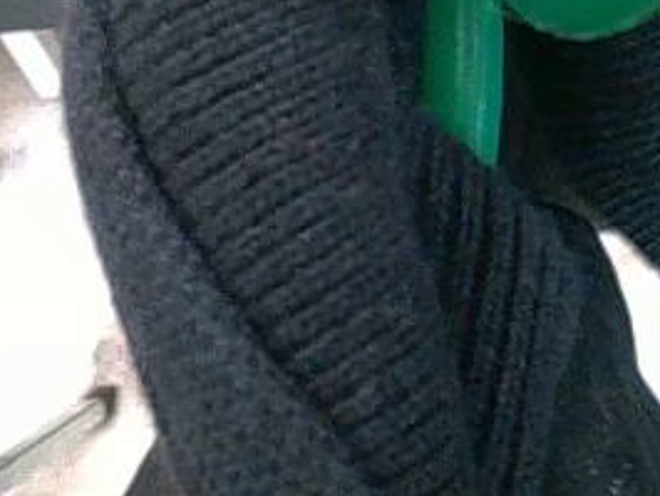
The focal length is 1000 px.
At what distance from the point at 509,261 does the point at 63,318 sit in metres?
0.902

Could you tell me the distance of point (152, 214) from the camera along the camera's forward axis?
0.188ft

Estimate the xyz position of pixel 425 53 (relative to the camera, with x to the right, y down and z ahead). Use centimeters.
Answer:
(0.7, -1.5, 7.7)

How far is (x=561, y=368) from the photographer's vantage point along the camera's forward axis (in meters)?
0.065

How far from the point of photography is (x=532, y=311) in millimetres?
65

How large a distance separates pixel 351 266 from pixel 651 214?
0.043m

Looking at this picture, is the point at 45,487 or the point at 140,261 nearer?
the point at 140,261

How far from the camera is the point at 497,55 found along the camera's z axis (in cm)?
7.8

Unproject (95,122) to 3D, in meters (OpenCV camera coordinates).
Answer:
(-0.014, -0.007, 0.059)

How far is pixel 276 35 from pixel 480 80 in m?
0.024

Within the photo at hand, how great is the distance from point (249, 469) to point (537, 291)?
0.023 m

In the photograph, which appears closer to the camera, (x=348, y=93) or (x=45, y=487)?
(x=348, y=93)

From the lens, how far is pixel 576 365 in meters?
0.068

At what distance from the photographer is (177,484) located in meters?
0.062

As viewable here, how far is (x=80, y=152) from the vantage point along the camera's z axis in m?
0.061

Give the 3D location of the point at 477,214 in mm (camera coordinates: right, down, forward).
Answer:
(10, -2, 67)

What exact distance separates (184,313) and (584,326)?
0.030 m

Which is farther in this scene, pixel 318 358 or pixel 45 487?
pixel 45 487

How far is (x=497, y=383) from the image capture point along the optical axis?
0.206ft

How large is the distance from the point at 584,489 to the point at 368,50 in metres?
0.030

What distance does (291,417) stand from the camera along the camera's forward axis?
0.055m
